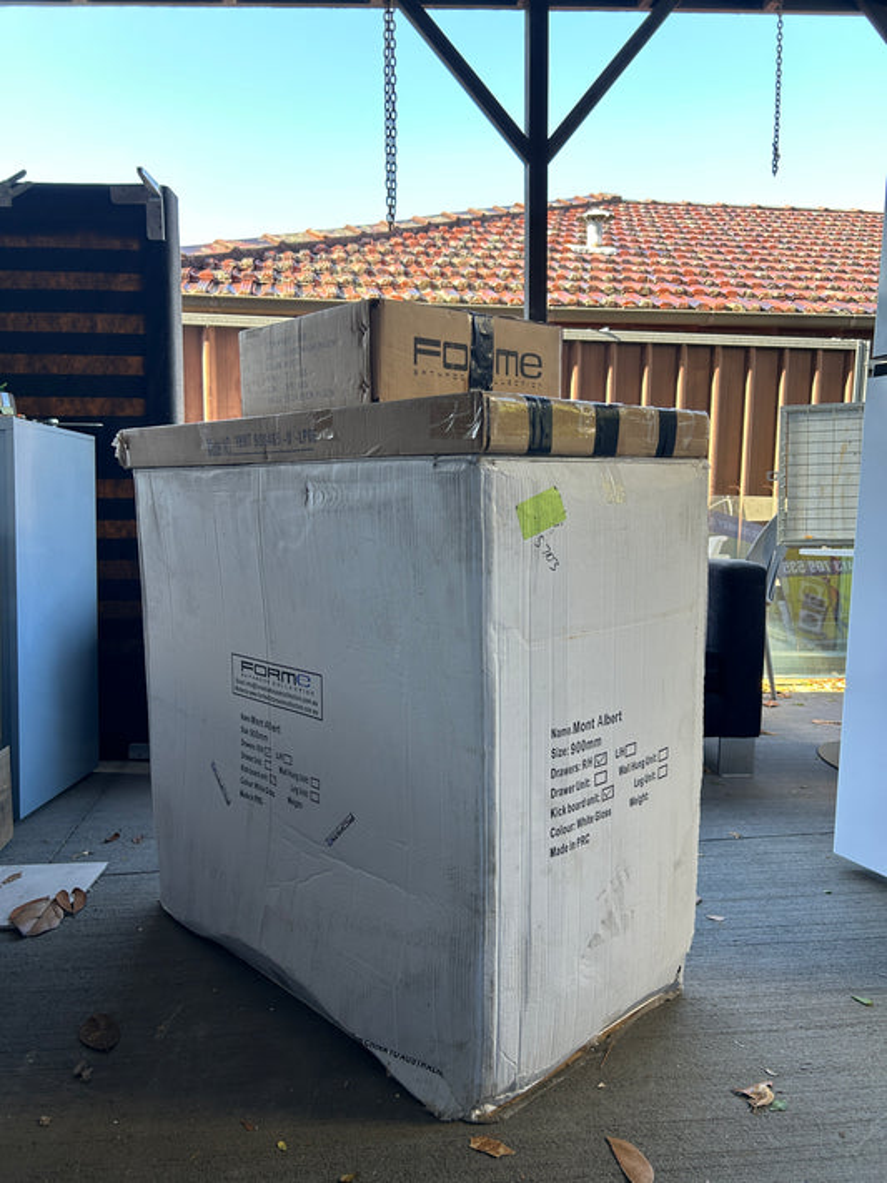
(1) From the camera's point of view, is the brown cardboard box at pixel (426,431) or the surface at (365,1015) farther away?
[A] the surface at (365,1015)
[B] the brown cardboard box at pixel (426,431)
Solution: A
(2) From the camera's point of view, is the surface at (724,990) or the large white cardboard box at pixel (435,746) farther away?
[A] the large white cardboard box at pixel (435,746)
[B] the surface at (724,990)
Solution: B
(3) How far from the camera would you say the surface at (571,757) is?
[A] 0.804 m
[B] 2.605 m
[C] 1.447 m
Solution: C
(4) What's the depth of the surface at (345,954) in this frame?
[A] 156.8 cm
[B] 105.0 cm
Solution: A
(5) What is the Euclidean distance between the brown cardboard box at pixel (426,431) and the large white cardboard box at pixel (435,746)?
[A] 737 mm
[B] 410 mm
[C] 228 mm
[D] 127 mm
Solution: B
